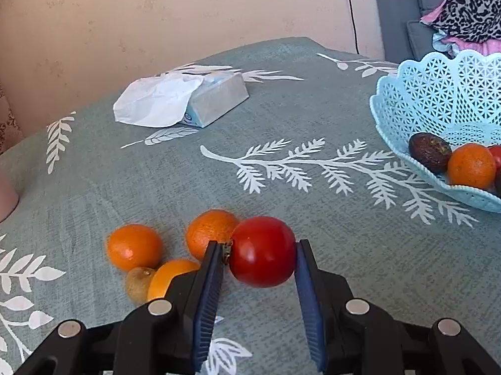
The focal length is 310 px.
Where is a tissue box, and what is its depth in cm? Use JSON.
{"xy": [221, 93], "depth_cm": 38.1}
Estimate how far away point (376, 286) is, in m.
0.162
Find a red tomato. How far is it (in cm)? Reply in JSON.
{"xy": [262, 256], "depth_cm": 10.8}
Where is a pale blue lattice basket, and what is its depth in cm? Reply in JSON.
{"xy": [467, 97], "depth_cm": 25.9}
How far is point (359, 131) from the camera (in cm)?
30.1
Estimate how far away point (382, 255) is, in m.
0.178
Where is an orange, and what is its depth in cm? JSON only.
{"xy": [212, 225], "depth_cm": 19.0}
